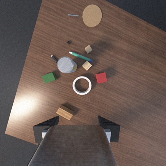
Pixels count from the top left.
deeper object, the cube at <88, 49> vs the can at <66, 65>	the cube
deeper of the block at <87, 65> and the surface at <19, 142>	the surface at <19, 142>
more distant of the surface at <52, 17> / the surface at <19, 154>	the surface at <19, 154>
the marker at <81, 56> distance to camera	0.336 m
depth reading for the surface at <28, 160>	1.277 m
